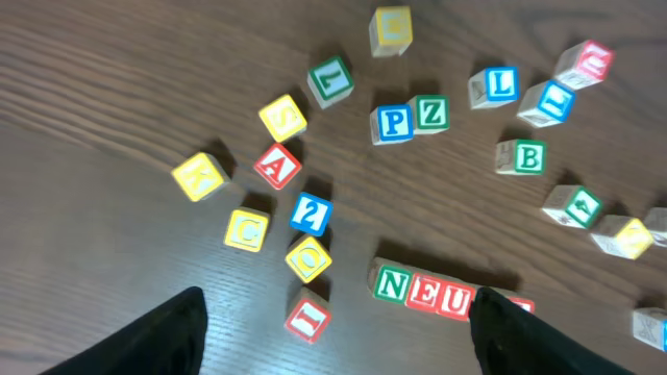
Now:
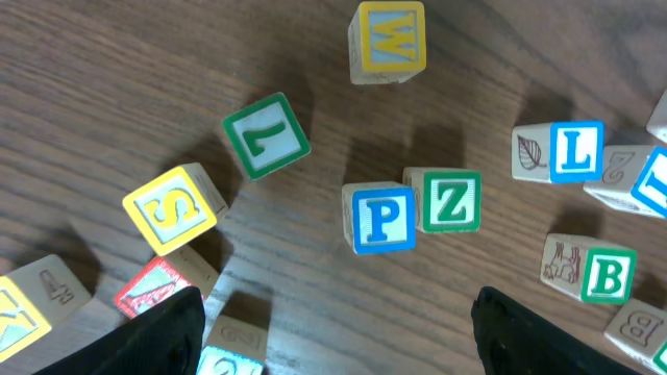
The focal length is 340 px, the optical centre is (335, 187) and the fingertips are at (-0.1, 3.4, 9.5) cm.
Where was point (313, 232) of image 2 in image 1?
[354, 142]
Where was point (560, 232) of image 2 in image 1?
[503, 141]
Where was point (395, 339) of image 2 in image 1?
[407, 209]
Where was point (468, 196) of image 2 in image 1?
[441, 109]
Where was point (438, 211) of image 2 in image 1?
[425, 118]
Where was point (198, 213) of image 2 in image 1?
[297, 119]
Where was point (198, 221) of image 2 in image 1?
[297, 124]
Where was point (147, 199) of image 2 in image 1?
[271, 112]
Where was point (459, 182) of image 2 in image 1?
[436, 101]
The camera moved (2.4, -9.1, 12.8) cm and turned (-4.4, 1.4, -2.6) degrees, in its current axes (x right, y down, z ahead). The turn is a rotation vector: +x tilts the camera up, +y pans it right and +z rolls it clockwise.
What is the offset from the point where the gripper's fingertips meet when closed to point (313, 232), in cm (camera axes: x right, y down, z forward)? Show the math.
Match in image 1: (354, 142)
Lens distortion: small
Corrected for the turn = (354, 142) rotated by (4.4, -1.4, 2.6) degrees = (349, 116)
Disparity in y = 116 − 232 = -116 px
Pixels from centre = 116 − 187 = -71 px
Depth = (focal length × move down − pixels from centre × move ahead) / disparity = (340 × (-9.1) − (-71) × 12.8) / (-116) = (-3094 − (-908.8)) / (-116) = -2185.2 / (-116) = 18.8 cm
Right of the camera = (x − centre x) × depth / focal length = (313 − 335) × 18.8 / 340 = -1.2 cm
Down from the camera = (y − centre y) × depth / focal length = (232 − 187) × 18.8 / 340 = 2.5 cm
From the fingertips = (right, down, depth) − fingertips = (-1.2, 2.5, 18.8) − (-0.1, 3.4, 9.5) = (-1.1, -0.9, 9.3) cm
Would closing now pinch that exact spot? no
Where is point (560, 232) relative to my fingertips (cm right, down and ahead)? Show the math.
Match in image 1: (503, 141)
Lens distortion: small
Corrected for the turn = (503, 141) rotated by (4.4, -1.4, 2.6) degrees = (497, 122)
Disparity in y = 122 − 232 = -110 px
Pixels from centre = 122 − 187 = -65 px
Depth = (focal length × move down − pixels from centre × move ahead) / disparity = (340 × (-9.1) − (-65) × 12.8) / (-110) = (-3094 − (-832)) / (-110) = -2262 / (-110) = 20.6 cm
Right of the camera = (x − centre x) × depth / focal length = (560 − 335) × 20.6 / 340 = 13.6 cm
Down from the camera = (y − centre y) × depth / focal length = (232 − 187) × 20.6 / 340 = 2.7 cm
From the fingertips = (right, down, depth) − fingertips = (13.6, 2.7, 20.6) − (-0.1, 3.4, 9.5) = (13.7, -0.7, 11.1) cm
Would closing now pinch that exact spot? no
